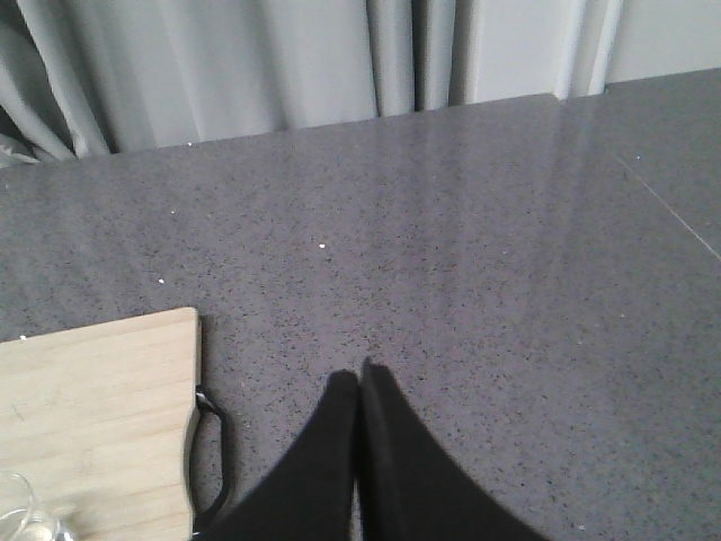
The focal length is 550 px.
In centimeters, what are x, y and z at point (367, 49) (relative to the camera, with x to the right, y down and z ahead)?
(0.4, -25.9, 68.5)

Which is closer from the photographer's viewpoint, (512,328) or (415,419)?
(415,419)

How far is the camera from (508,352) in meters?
0.436

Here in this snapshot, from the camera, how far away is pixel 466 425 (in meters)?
0.391

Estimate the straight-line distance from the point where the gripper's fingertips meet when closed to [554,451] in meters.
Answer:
0.302

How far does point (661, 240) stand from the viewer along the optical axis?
0.522 m

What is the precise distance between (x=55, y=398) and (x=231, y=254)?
19.9 cm

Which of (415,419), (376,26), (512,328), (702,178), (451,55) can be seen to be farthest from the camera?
(451,55)

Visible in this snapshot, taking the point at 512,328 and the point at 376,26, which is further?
the point at 376,26

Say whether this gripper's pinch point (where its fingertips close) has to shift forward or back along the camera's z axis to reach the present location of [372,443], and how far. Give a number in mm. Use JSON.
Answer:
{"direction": "back", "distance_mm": 30}

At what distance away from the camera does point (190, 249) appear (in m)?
0.555

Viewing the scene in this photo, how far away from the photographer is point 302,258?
53.5 cm

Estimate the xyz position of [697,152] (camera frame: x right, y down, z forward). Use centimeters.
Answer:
(37.8, -12.0, 63.0)

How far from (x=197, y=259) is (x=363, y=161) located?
23.3cm

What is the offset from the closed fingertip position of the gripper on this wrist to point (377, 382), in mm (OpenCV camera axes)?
(2, -8, -13)

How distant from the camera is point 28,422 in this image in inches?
15.50

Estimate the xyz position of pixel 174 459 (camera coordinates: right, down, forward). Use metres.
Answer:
(-0.125, 0.132, 0.364)

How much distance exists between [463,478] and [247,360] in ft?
1.279

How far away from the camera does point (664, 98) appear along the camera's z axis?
72.8cm

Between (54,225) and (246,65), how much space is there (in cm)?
28.5

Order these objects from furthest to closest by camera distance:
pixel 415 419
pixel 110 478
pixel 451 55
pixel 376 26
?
pixel 451 55, pixel 376 26, pixel 110 478, pixel 415 419

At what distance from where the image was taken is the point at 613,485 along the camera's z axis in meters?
0.354

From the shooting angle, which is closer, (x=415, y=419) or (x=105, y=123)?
(x=415, y=419)

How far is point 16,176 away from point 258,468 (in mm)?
527

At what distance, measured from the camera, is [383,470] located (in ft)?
0.252

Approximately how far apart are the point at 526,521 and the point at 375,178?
1.299 ft

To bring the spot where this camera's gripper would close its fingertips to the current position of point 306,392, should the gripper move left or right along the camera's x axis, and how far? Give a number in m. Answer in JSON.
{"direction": "left", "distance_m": 0.044}
